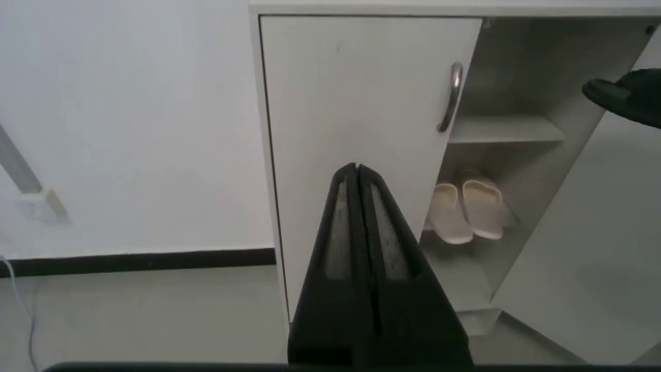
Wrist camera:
> Depth of the shelf near (x=453, y=262) from the viewer? Tell me briefly.
91.5 centimeters from the camera.
> Given the white cabinet near (x=360, y=25) and the closed door near (x=351, y=103), return the one farther from the camera. Tell me briefly.
The closed door, by depth.
> From where this photo was taken, how far away is the curved metal handle near (x=453, y=98)? Tell me briefly.
Depth: 43.2 centimeters.
> how far behind the spot at (x=347, y=98), depth-wise, is the spot at (x=495, y=86)? Tell me briefly.
About 33.0 centimeters.
> If I'm looking through this camera, how far away is the spot at (x=484, y=103)? Tell me briefly.
I'd estimate 67.8 centimeters.
> What's the depth to the spot at (x=420, y=60)? Tell me briefly.
It's roughly 40.6 centimeters from the lens.
